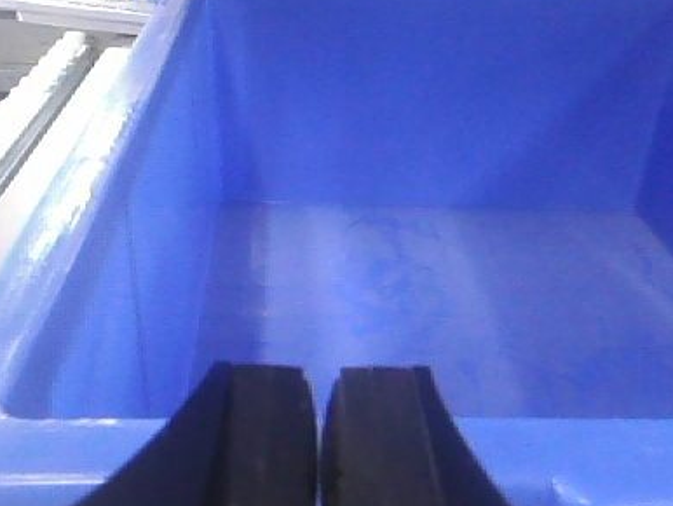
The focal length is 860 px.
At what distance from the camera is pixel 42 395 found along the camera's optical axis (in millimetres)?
190

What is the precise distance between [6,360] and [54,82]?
74.5 centimetres

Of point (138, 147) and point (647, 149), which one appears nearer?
point (138, 147)

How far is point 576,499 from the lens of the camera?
0.15 meters

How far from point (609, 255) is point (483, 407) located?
190mm

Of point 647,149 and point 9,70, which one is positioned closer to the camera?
point 647,149

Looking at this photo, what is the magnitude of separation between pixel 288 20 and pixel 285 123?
0.07 metres

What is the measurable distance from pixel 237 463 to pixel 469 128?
1.728 ft

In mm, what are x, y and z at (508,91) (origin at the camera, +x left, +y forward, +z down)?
(-117, 591, -110)

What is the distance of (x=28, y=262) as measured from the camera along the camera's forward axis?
21.5 cm

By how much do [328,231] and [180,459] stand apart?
492 millimetres

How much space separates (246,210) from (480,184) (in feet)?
0.55

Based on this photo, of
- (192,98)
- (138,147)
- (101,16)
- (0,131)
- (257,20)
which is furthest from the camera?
(101,16)

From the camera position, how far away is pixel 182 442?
9.6cm

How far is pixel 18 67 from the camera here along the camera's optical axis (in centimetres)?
102.2

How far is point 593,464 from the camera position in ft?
0.51

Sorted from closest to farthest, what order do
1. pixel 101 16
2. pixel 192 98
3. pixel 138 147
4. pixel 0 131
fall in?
pixel 138 147 < pixel 192 98 < pixel 0 131 < pixel 101 16

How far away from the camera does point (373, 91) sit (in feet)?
1.92

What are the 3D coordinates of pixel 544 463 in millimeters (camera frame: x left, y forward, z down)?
(-36, 154, 36)

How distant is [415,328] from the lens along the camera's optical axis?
491 millimetres

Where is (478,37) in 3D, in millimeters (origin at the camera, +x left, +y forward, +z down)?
(-94, 574, -143)

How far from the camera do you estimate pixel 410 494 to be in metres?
0.09

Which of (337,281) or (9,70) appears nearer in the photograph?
(337,281)
